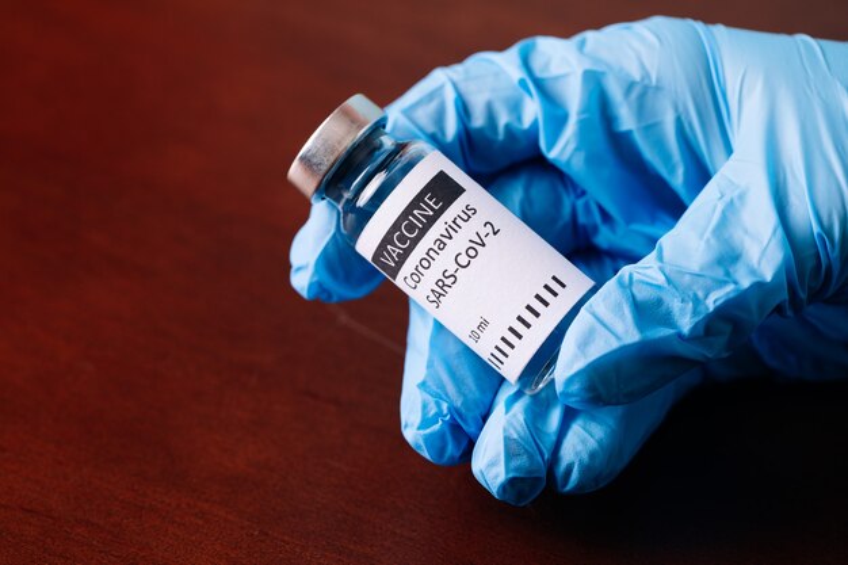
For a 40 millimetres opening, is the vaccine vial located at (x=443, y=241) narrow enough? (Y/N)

Y

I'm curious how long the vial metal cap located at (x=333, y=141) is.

20 millimetres

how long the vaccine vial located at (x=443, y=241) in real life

55 millimetres

